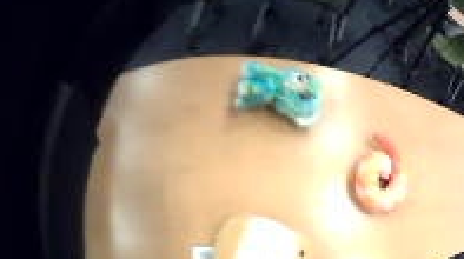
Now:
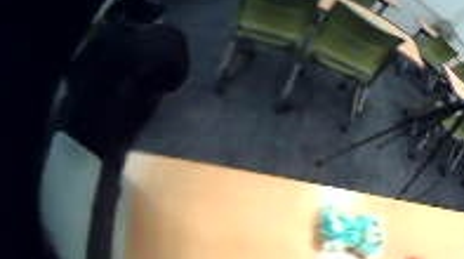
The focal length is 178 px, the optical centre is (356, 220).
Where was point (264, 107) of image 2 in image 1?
[235, 50]
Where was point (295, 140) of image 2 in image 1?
hidden
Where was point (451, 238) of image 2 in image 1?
[438, 134]
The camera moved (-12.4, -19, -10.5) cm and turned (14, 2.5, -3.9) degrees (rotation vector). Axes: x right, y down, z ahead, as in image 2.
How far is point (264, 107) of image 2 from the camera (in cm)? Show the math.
Same point in image 1: (235, 50)
Lens distortion: too large to triangulate
Depth by eye ~ 104.0 cm
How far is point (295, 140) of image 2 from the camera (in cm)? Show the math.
Same point in image 1: hidden, so can't triangulate
Depth by eye ~ 112.1 cm
